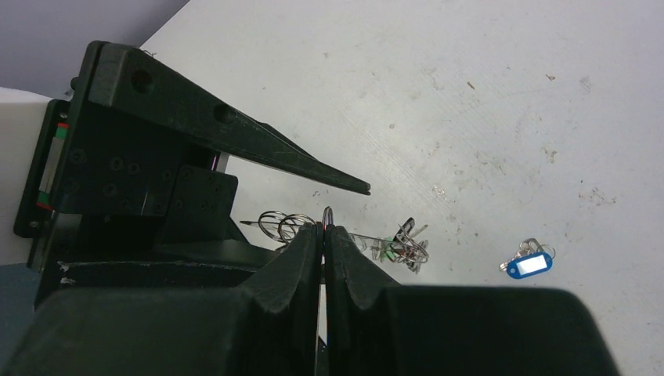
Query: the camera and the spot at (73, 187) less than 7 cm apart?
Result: no
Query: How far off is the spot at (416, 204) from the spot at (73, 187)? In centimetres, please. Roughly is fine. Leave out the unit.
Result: 36
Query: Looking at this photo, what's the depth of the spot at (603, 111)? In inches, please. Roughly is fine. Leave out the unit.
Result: 15
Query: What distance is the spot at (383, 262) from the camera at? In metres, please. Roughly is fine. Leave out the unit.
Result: 0.41
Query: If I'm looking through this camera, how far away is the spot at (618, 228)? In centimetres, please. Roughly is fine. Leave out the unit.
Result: 37
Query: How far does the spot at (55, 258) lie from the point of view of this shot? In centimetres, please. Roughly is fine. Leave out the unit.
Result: 12
